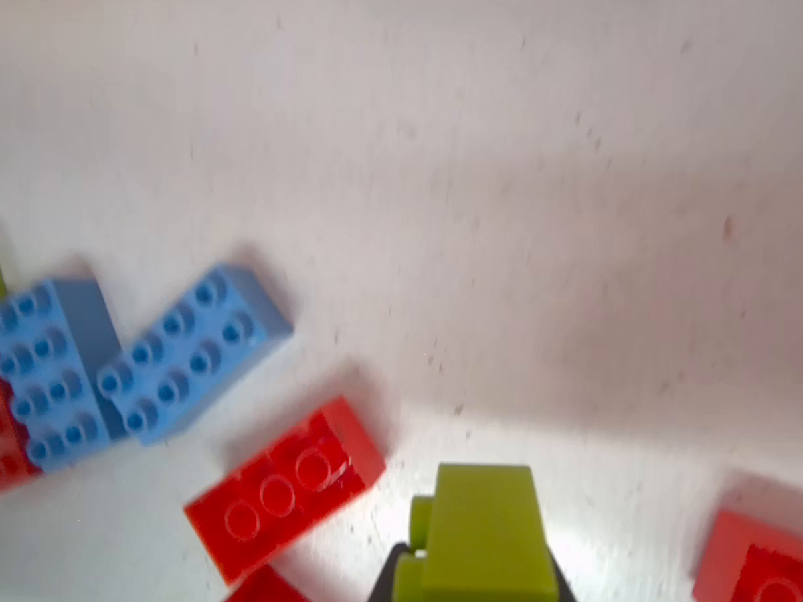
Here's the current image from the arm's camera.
Input: What depth direction, closer to the camera or farther from it, takes the lime green brick at (475, 589) to the red lego at (321, 465)?
Output: farther
Input: hey, in this photo is the red lego at (321, 465) on the left or right side of the lime green brick at (475, 589)?
Output: left
Input: If the gripper picked up the light blue brick at (223, 324), would it bring it closer to the camera or farther from the camera to place it at the lime green brick at (475, 589)?
Output: closer
